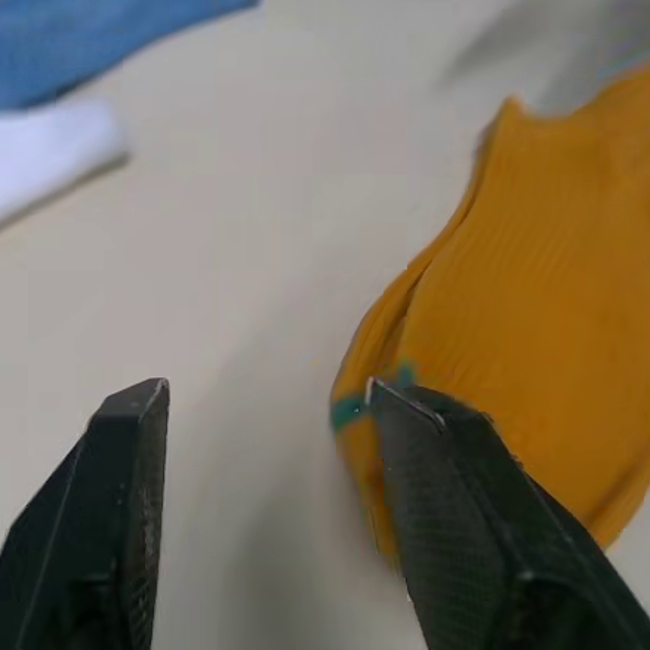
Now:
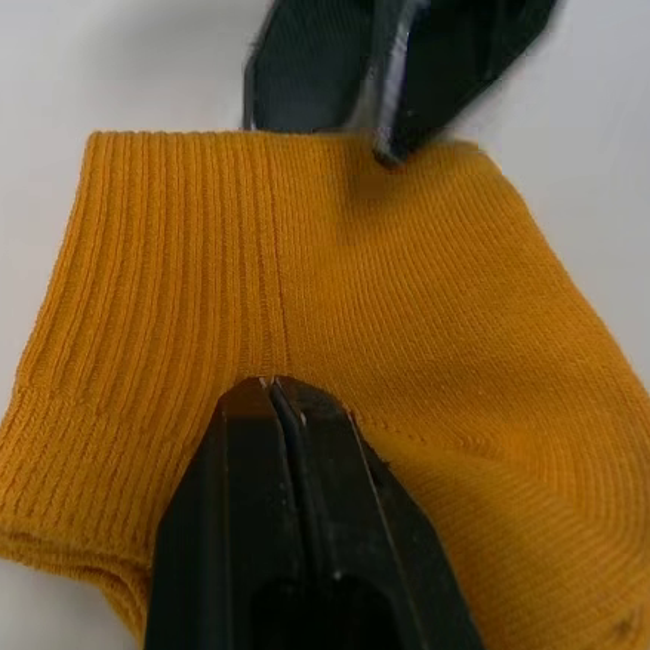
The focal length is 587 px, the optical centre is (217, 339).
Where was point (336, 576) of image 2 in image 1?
on the gripper
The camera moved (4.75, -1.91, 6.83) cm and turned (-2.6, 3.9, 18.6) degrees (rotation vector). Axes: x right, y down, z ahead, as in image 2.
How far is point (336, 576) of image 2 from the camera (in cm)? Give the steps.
Same point in image 1: it moves with the camera, so can't triangulate
Depth ≈ 5.5 cm
